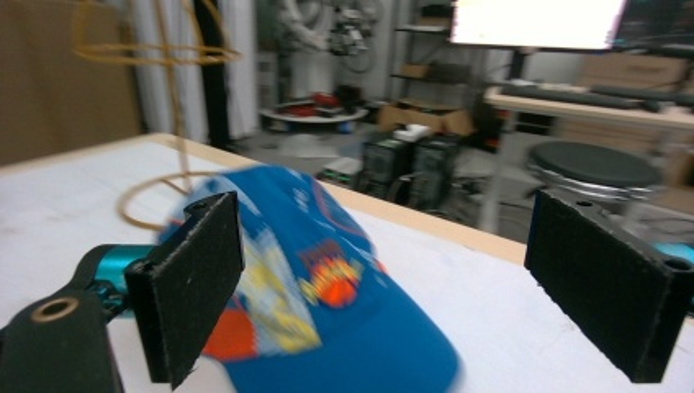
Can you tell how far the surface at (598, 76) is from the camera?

Roughly 2.058m.

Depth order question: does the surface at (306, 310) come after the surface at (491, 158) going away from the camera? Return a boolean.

false

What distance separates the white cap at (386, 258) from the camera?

I don't see the white cap anywhere in the frame.

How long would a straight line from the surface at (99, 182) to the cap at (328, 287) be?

Roughly 0.434m.

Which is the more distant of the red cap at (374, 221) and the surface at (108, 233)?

I don't see a red cap.

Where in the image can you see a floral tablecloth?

I can't see the floral tablecloth here.

